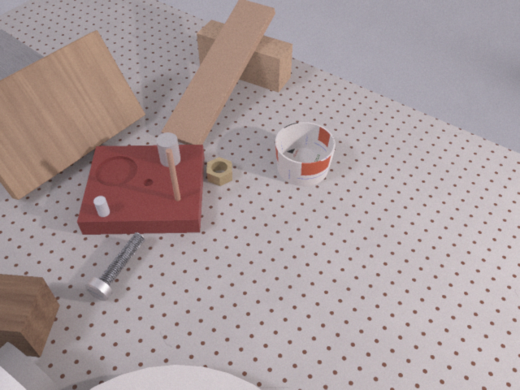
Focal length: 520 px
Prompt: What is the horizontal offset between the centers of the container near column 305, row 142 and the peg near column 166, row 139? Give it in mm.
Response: 138 millimetres

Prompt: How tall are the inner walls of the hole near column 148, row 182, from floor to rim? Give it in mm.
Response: 4 millimetres

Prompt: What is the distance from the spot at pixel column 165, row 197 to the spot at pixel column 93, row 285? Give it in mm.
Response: 109 millimetres

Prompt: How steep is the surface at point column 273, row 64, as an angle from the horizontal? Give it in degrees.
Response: 90°

